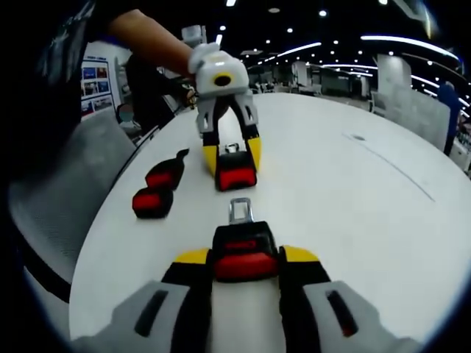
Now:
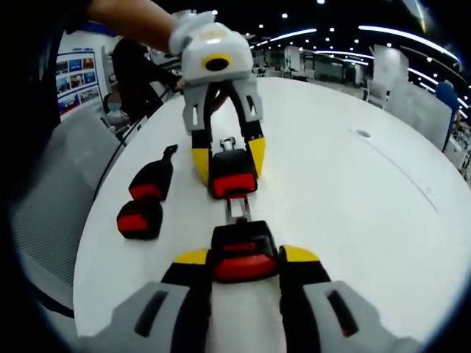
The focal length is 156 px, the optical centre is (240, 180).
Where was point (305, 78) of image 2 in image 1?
[313, 93]
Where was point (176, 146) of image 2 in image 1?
[187, 150]
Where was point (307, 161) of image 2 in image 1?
[302, 159]
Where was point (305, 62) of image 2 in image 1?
[312, 77]
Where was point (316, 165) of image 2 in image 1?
[310, 163]
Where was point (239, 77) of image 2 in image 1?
[239, 92]
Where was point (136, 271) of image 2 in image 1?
[143, 243]
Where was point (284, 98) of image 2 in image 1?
[288, 110]
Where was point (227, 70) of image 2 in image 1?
[230, 86]
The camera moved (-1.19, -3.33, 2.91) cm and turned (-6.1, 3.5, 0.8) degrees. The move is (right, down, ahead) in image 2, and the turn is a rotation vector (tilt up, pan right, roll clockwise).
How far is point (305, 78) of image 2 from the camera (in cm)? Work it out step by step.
Same point in image 1: (313, 93)
Lens distortion: too large to triangulate
Depth ≈ 425.0 cm
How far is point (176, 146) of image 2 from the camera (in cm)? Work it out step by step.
Same point in image 1: (187, 150)
Lens distortion: too large to triangulate
Depth ≈ 28.1 cm
